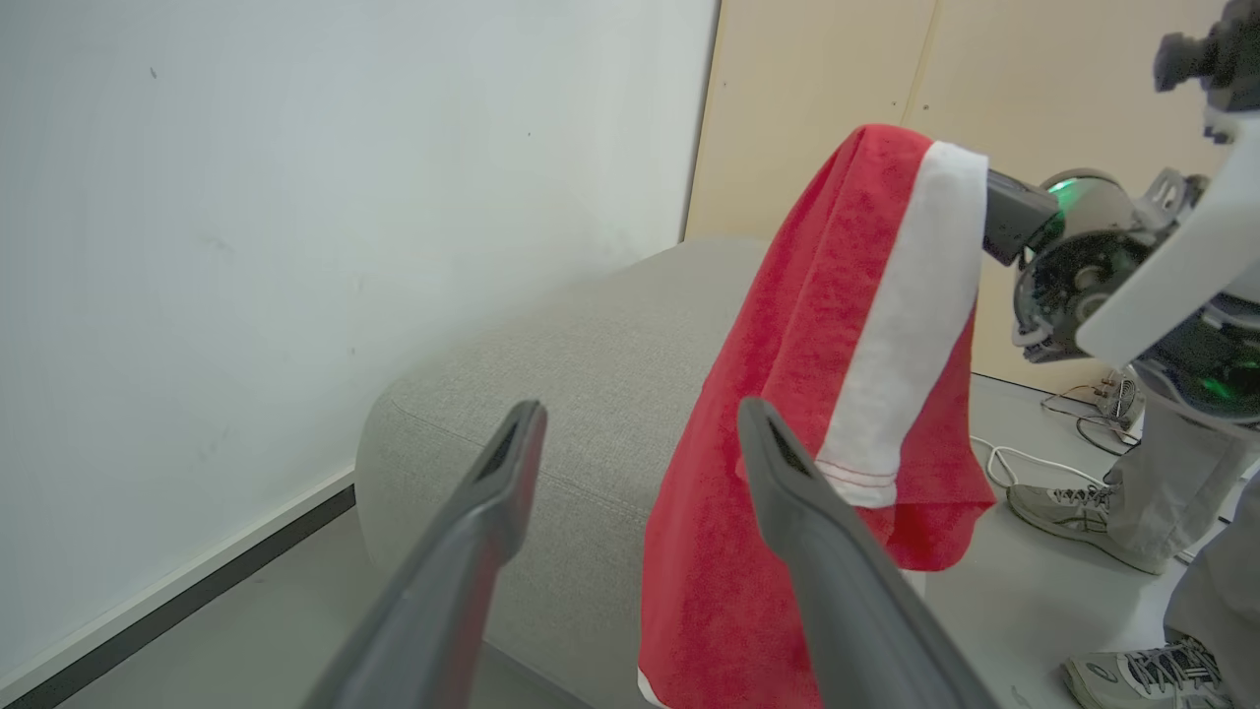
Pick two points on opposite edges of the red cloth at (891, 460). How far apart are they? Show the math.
Real span ≈ 14.0 cm
Edges: (706, 381), (991, 504)
Span in pixels = √((991 − 706)² + (504 − 381)²) = 310 px
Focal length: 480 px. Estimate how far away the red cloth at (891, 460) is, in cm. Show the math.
Depth = focal length × real span / span in pixels = 480 × 14.0 / 310 = 21.7 cm
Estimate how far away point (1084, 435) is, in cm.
125.8
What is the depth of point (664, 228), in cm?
154.8
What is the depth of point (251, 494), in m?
0.616
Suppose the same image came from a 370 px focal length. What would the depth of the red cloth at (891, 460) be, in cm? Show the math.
Depth = focal length × real span / span in pixels = 370 × 14.0 / 310 = 16.7 cm
